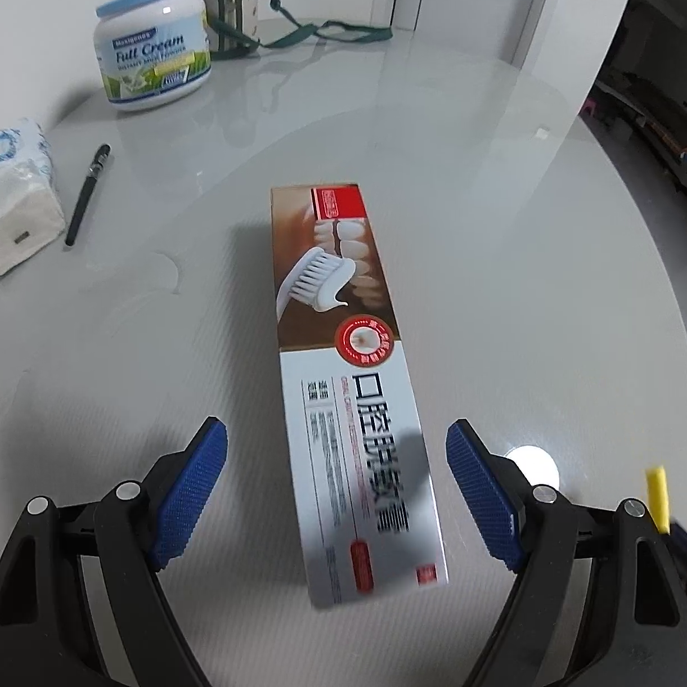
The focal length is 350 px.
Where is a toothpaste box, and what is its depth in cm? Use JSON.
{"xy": [369, 528], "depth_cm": 10.9}
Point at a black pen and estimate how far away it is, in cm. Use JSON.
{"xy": [104, 149], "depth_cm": 24.7}
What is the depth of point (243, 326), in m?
0.18
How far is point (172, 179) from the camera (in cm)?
24.0
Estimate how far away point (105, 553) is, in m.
0.05
